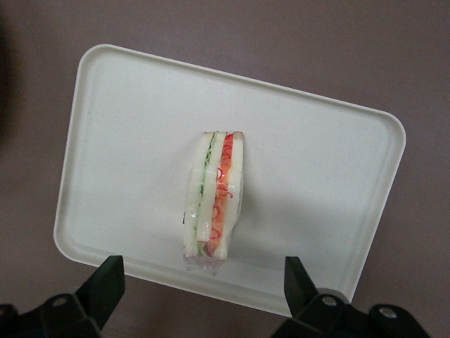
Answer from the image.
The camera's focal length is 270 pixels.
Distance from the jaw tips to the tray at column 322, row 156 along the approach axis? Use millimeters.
Around 160 millimeters forward.

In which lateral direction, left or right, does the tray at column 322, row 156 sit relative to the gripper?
Going by the photo, right.

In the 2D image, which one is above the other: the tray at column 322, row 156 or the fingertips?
In the 2D image, the tray at column 322, row 156 is above the fingertips.

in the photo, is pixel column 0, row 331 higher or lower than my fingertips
In the photo, pixel column 0, row 331 appears lower than the fingertips.

